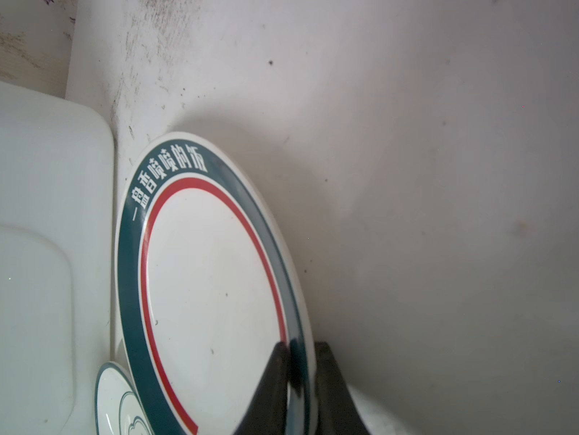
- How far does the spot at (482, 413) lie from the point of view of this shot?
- 6.5 cm, roughly.
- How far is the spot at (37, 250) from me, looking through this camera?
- About 19.2 cm.
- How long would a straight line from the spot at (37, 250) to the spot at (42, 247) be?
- approx 0.3 cm
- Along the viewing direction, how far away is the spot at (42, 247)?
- Maybe 19.3 cm.
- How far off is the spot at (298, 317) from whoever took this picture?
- I'd estimate 8.3 cm.
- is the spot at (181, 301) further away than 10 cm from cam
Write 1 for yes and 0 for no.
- 1
